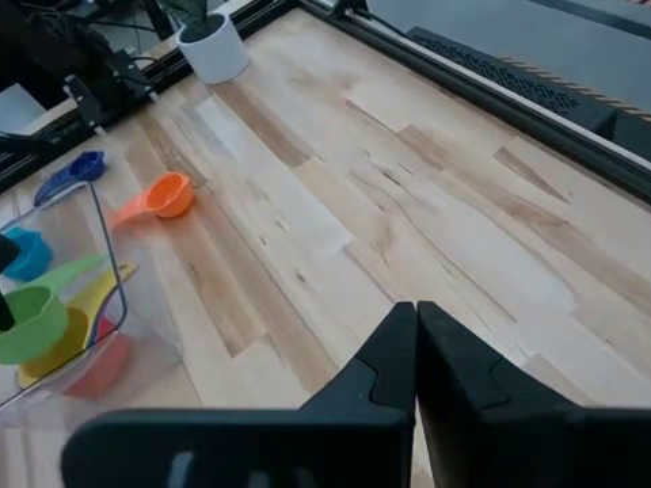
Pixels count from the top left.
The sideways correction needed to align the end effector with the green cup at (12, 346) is 12.9 in left.
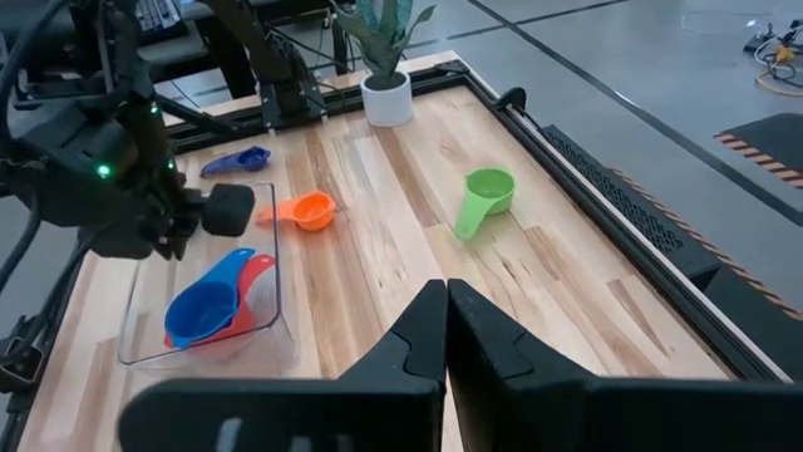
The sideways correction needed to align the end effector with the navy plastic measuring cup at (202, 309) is 9.4 in left.
